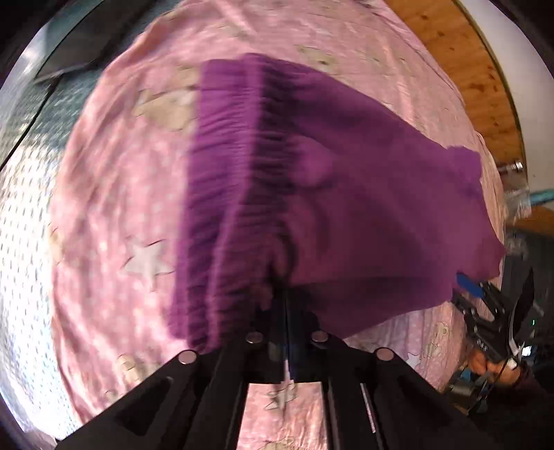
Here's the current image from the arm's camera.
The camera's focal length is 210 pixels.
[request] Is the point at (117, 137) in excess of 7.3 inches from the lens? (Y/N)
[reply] N
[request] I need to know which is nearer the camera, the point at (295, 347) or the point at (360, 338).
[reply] Pretty sure it's the point at (295, 347).
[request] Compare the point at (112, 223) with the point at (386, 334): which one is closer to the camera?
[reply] It's the point at (112, 223).
